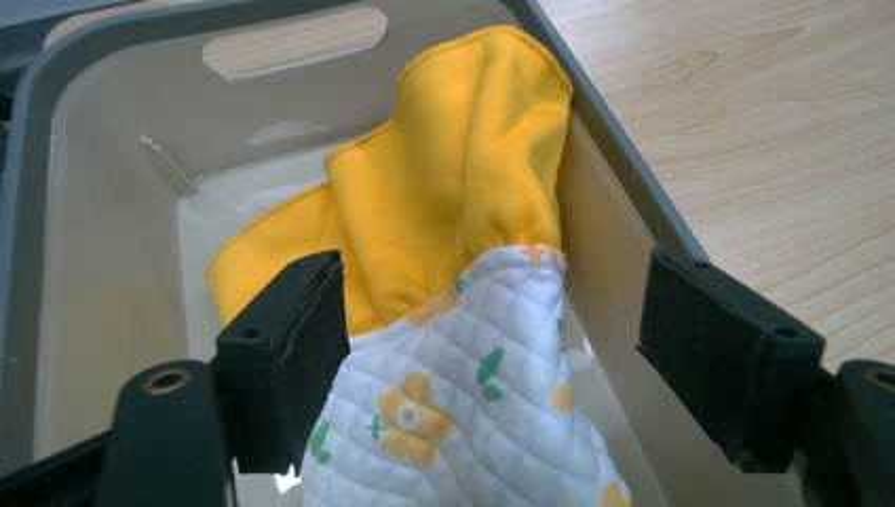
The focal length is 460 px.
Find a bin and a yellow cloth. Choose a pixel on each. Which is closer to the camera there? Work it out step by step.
Bin: at (163, 146), depth: about 21.8 cm
Yellow cloth: at (435, 195), depth: about 15.3 cm
Compare the depths: 15.3 < 21.8
Closer: yellow cloth
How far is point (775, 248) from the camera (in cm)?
23.5
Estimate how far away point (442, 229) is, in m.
0.159
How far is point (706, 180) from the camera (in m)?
0.254
